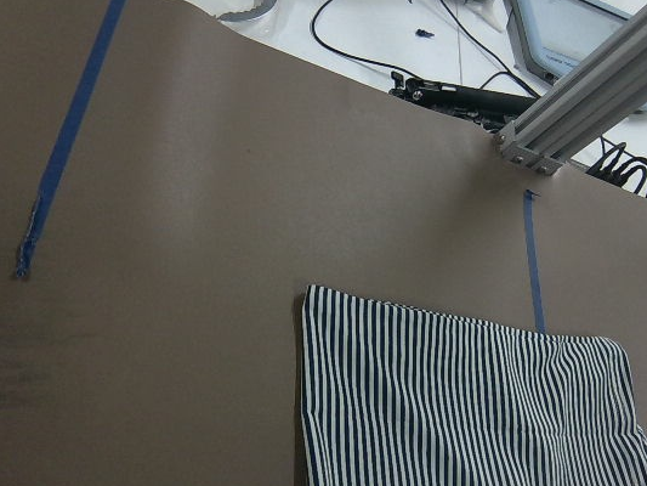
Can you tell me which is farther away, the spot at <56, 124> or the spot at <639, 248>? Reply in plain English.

Between the spot at <56, 124> and the spot at <639, 248>, the one lying at greater depth is the spot at <639, 248>.

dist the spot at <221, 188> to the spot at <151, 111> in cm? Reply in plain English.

In the real scene, the spot at <221, 188> and the spot at <151, 111> are separated by 7.7 centimetres, point to point.

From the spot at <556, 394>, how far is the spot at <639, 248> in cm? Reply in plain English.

The real-world distance between the spot at <556, 394> and the spot at <639, 248> is approximately 23.1 centimetres.

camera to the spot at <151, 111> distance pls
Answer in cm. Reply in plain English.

The z-distance from the camera to the spot at <151, 111> is 42.0 centimetres.

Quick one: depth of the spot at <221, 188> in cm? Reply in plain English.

Along the camera's viewing axis, the spot at <221, 188> is 41.7 centimetres out.

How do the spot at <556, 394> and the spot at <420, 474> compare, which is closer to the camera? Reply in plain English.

When the spot at <556, 394> and the spot at <420, 474> are compared by distance to the camera, the closer is the spot at <420, 474>.

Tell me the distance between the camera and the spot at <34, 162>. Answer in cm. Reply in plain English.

Looking through the camera, the spot at <34, 162> is about 36.9 centimetres away.

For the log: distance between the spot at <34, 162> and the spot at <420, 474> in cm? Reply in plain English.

The distance from the spot at <34, 162> to the spot at <420, 474> is 32.7 centimetres.

